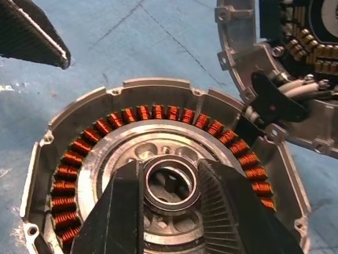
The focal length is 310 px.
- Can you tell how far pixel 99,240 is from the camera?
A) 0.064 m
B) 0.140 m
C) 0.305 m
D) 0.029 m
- A)
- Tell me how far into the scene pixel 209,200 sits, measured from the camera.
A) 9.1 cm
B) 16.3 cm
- A)
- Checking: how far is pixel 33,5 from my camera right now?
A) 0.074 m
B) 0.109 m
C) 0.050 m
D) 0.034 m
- B)
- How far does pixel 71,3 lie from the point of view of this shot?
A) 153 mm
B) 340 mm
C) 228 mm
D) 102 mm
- C)
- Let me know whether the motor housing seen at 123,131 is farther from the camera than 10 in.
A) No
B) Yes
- A)
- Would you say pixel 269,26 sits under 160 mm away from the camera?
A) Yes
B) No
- A)
